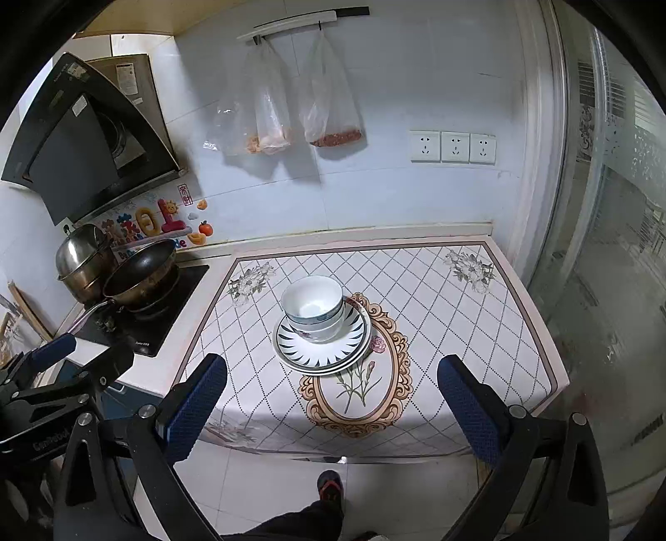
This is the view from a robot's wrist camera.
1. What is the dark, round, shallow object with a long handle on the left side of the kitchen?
It is a frying pan.
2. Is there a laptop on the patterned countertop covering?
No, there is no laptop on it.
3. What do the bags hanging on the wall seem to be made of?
They seem to be made of thin, clear plastic.
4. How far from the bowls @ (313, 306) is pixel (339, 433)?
approx. 26.5 centimeters
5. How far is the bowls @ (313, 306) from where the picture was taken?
approx. 52.8 centimeters
